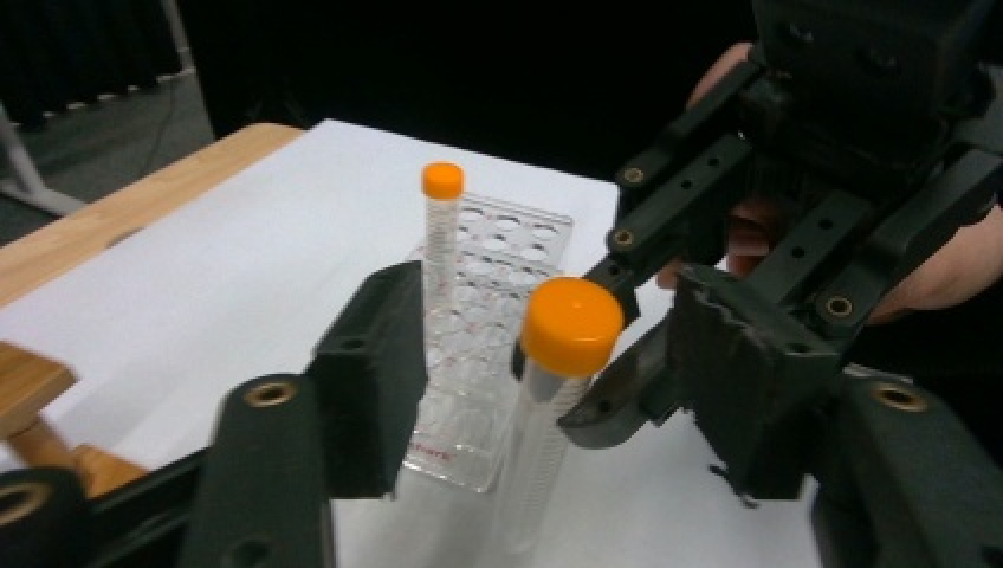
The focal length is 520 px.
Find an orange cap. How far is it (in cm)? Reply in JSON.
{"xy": [573, 325], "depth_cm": 10.9}
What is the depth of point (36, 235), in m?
0.415
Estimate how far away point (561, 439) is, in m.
0.140
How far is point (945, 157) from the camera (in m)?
0.127
